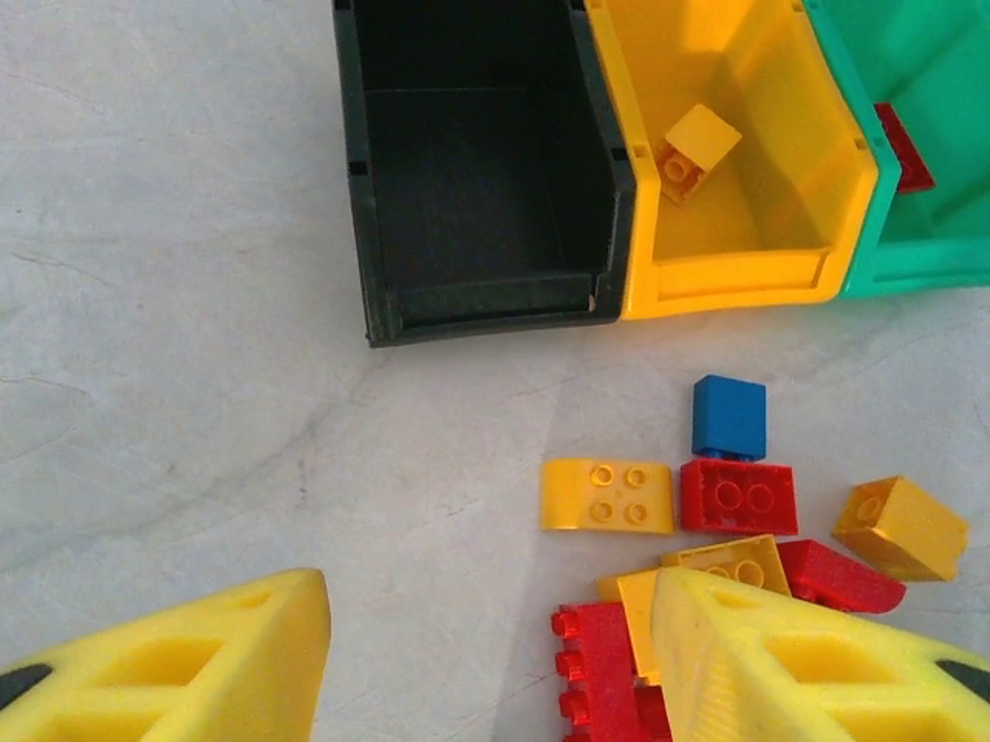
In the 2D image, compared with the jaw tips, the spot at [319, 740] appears lower.
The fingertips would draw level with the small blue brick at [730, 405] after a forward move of 19.5 cm.
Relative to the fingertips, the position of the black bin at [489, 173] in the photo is higher.
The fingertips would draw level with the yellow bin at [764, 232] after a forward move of 27.7 cm.
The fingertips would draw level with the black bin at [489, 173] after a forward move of 28.8 cm.
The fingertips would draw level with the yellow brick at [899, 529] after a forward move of 14.7 cm.
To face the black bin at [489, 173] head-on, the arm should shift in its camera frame up.
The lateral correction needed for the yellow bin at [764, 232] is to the right.
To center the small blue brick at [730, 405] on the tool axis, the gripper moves 12.1 cm right and 7.4 cm down.
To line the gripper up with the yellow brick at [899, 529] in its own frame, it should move 18.8 cm right and 11.2 cm down.
